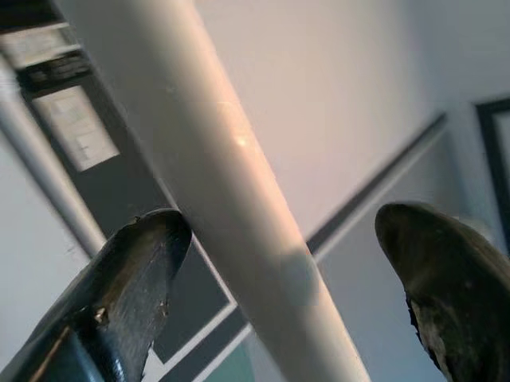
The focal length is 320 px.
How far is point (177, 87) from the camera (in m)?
0.07
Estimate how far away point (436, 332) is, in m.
0.07
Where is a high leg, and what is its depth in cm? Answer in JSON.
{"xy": [230, 160], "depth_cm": 7.9}
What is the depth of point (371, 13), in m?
0.84
